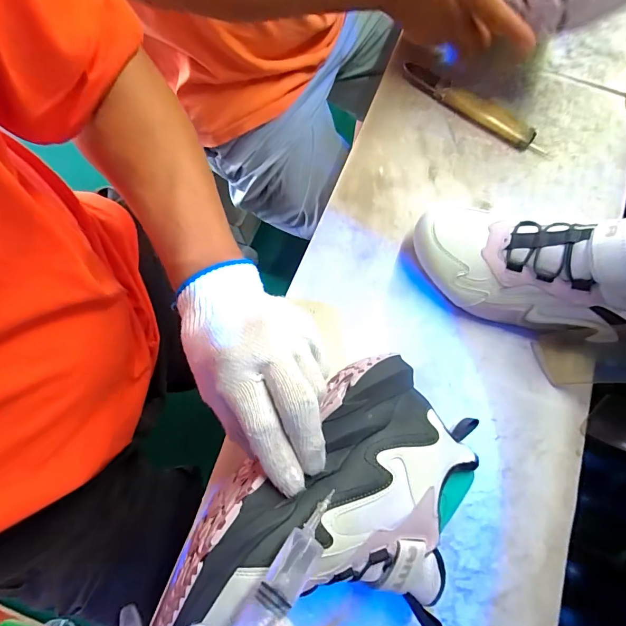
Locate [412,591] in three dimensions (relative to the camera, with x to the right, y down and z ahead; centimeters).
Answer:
(7.1, 19.8, 28.5)

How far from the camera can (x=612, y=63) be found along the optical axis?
0.491 metres

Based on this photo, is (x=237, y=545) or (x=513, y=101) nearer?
(x=237, y=545)

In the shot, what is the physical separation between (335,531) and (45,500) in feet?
0.814

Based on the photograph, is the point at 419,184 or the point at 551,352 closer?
the point at 551,352

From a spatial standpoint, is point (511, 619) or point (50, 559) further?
point (50, 559)

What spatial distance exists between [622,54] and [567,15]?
0.198m

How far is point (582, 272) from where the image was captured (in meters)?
0.317

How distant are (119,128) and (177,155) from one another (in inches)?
1.75

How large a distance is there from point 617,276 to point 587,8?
0.253 m

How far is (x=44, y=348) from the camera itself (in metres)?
0.323

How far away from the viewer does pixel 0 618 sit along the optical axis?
0.806 m

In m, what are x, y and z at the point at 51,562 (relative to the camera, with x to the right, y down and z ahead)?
(-0.268, 0.257, 0.414)

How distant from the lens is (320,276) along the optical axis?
1.306 feet

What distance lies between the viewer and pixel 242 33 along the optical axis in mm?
520

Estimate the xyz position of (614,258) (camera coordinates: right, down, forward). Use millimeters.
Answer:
(221, -40, 295)

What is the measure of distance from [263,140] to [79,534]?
561mm

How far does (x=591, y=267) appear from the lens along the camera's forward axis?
0.309 meters

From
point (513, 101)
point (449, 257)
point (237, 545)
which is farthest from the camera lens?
point (513, 101)

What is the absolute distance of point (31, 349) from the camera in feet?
1.024

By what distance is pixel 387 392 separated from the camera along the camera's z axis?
0.293 meters

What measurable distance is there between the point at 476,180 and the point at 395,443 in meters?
0.307

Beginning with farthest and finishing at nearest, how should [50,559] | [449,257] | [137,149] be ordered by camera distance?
[50,559]
[449,257]
[137,149]
